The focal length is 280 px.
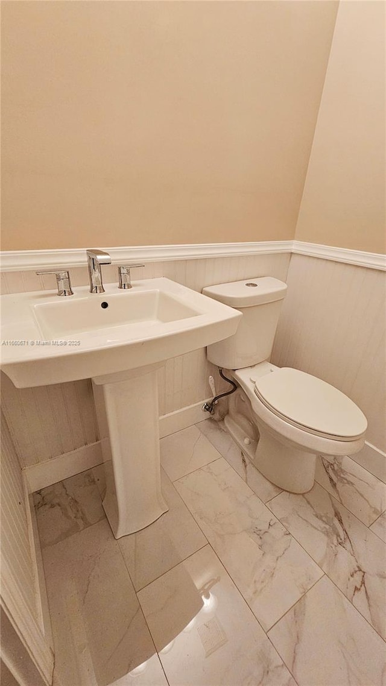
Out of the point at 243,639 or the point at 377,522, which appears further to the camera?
the point at 377,522

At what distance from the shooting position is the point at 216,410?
1561 mm

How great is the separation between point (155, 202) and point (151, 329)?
560 mm

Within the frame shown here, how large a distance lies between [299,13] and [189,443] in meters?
1.78

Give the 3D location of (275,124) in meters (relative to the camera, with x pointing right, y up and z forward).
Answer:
(0.33, 0.87, 1.12)

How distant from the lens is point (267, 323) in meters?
1.26

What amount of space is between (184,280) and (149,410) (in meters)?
0.56

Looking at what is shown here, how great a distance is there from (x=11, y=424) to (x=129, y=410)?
18.6 inches

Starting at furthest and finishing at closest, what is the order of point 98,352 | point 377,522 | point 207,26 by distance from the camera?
1. point 377,522
2. point 207,26
3. point 98,352

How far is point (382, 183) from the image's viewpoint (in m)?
1.07

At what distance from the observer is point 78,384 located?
3.47 ft

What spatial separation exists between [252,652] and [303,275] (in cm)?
144

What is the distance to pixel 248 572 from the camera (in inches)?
36.8

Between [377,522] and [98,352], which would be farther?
[377,522]

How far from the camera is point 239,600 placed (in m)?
0.87

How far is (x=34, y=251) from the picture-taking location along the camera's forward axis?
0.82 m

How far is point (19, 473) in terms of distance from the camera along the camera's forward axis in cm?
100

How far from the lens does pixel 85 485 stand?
3.88ft

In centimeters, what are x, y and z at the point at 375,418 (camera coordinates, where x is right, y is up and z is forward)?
(83, -34, 127)

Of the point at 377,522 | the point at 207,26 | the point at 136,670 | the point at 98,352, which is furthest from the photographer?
the point at 377,522

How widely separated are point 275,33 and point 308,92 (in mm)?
259

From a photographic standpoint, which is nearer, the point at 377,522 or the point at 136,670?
the point at 136,670

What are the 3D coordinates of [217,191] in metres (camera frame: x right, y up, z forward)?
(0.09, 0.59, 1.09)
